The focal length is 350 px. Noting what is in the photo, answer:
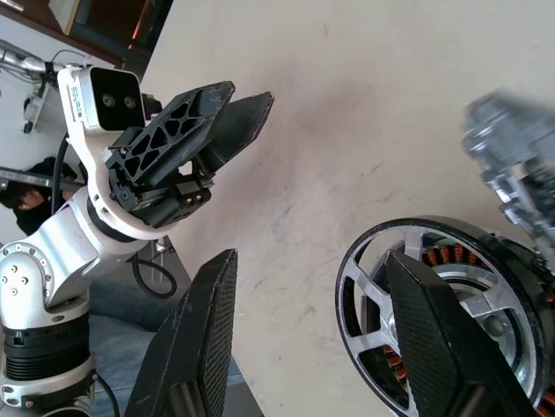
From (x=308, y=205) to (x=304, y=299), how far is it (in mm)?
65

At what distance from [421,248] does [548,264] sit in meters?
0.040

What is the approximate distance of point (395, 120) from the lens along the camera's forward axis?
0.209 meters

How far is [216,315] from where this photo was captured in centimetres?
7.3

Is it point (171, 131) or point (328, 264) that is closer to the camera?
point (171, 131)

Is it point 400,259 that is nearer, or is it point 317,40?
point 400,259

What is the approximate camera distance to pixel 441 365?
0.226ft

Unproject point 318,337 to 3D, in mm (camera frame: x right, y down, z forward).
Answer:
(26, 82, 220)

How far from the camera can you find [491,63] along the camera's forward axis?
175 millimetres

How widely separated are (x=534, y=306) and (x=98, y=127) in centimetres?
22.3

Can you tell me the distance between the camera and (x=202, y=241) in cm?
33.2

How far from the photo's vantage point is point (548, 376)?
0.101 metres

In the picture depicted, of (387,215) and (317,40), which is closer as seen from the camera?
(387,215)

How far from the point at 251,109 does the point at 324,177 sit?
7.0 cm

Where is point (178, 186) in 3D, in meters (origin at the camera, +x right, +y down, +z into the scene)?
(-0.059, -0.013, 0.209)

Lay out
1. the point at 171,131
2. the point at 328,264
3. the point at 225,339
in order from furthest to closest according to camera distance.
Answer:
the point at 328,264 → the point at 171,131 → the point at 225,339

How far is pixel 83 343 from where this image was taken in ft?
0.882

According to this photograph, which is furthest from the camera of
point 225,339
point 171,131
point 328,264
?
point 328,264

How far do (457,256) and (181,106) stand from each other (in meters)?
0.139

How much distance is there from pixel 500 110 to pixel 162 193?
168mm

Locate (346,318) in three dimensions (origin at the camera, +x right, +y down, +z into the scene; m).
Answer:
(0.030, 0.048, 0.154)

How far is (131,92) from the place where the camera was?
0.225 m

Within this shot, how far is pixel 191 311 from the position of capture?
0.073m
